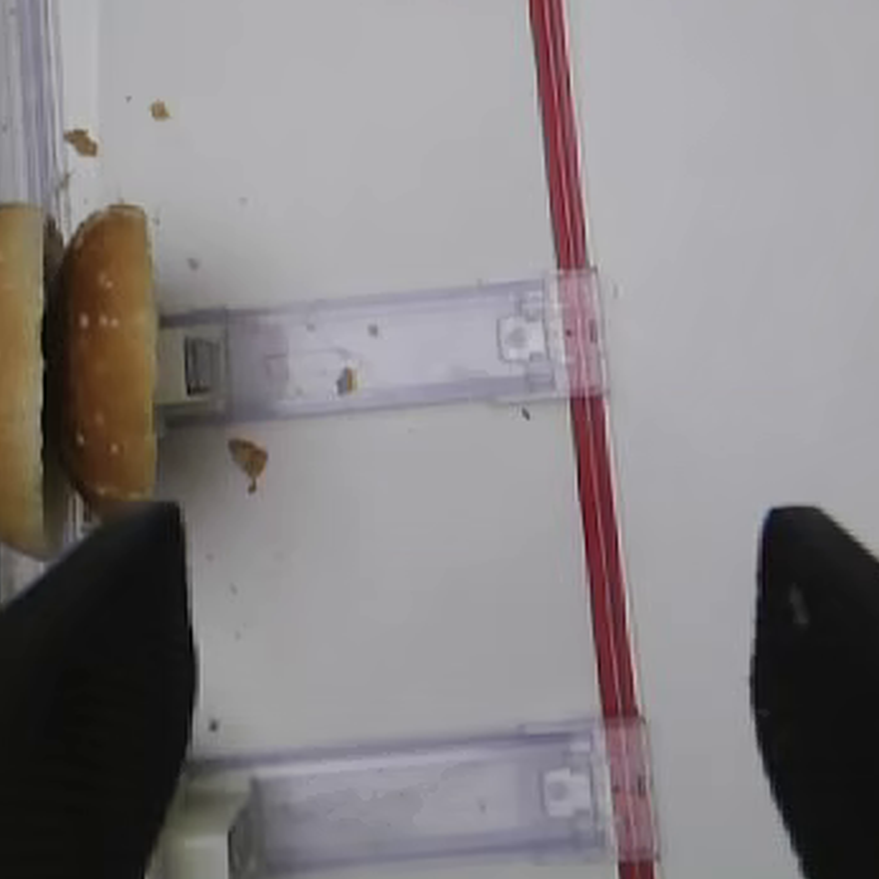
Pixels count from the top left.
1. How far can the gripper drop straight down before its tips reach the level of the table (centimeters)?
I'd estimate 26.0 cm.
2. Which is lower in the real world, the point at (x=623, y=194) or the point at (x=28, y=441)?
The point at (x=623, y=194) is lower.
